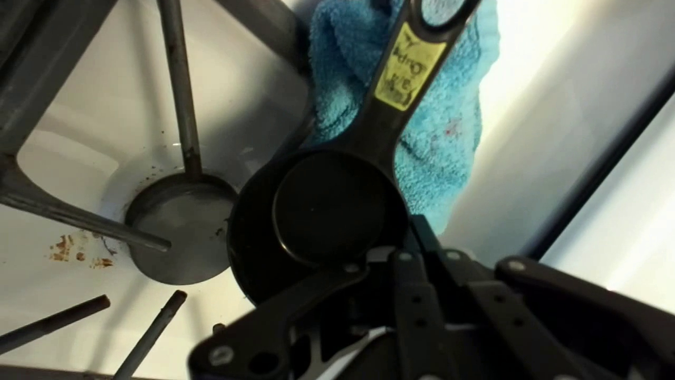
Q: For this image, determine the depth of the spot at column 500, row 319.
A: 90 mm
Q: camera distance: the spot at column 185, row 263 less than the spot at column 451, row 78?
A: Nope
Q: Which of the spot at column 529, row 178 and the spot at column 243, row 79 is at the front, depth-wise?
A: The spot at column 243, row 79
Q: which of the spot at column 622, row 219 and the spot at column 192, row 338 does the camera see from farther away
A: The spot at column 192, row 338
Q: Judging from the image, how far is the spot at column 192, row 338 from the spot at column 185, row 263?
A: 84 mm
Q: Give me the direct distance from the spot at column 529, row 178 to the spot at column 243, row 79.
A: 213 mm
